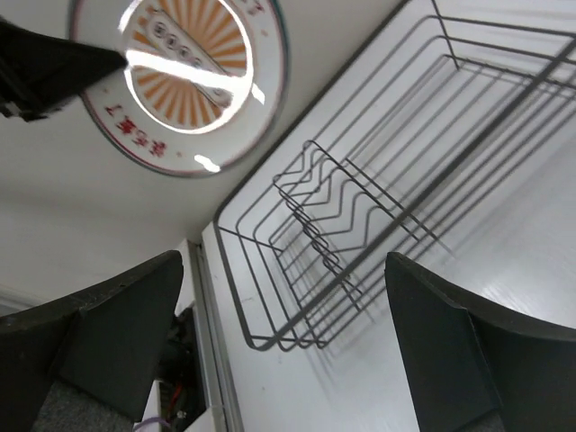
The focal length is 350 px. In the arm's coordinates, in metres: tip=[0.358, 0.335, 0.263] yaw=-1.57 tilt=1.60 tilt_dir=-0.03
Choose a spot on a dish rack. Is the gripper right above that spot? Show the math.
Dish rack: pixel (445, 128)
Going straight down, the gripper lands at: (480, 389)
Error right in the picture ~ 0.061 m, ignoring height (the point only appears left of the landing spot because of the viewpoint)
Error up in the picture ~ 0.292 m
Picture right, in the arm's axes = (cos(yaw), sin(yaw)) = (cos(-1.57), sin(-1.57)) = (0.001, -1.000)
Picture up, in the arm's axes = (-sin(yaw), cos(yaw)) = (1.000, 0.001)
Move = error right * picture right + error up * picture up = 0.061 * (0.001, -1.000) + 0.292 * (1.000, 0.001) = (0.292, -0.061) m
New position = tip + move = (0.358, 0.335) + (0.292, -0.061) = (0.650, 0.274) m
Distance to move = sqrt(0.292**2 + (-0.061)**2) = 0.298 m
Lined up (within 0.02 m)? 0.298 >= 0.02, so no
